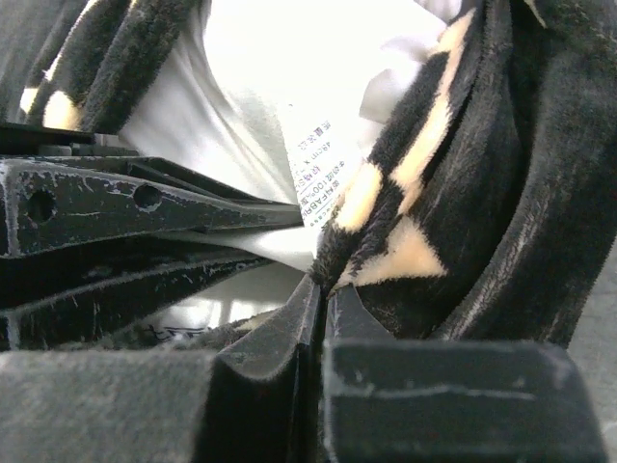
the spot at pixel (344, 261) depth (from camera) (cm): 12.9
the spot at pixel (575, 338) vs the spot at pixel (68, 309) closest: spot at pixel (68, 309)
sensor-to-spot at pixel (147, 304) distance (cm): 14.1
